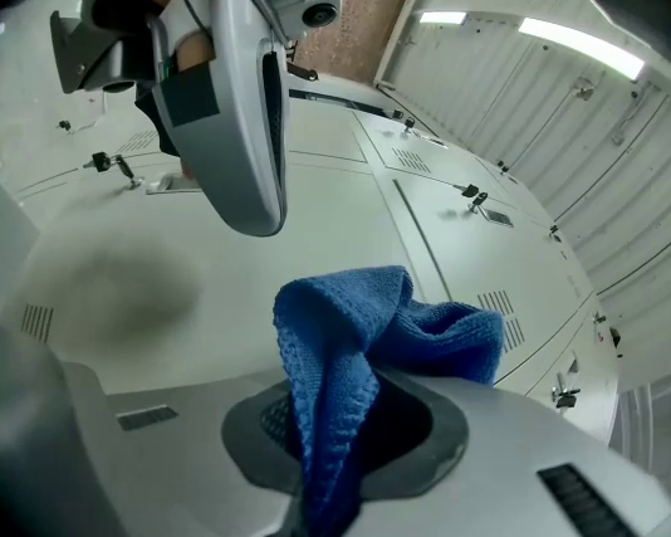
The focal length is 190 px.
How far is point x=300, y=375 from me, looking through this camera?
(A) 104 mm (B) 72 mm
B
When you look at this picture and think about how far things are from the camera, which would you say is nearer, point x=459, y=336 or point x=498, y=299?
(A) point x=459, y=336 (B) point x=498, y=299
A
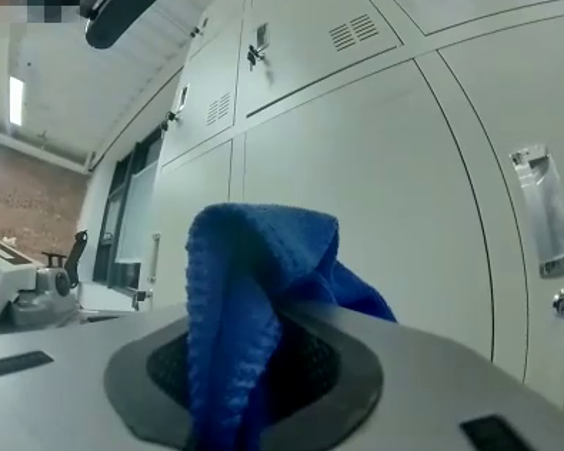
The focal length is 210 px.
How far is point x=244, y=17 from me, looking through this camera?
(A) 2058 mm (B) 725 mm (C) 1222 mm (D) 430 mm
D
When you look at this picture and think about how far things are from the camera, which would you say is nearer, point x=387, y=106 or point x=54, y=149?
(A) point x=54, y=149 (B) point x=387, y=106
B
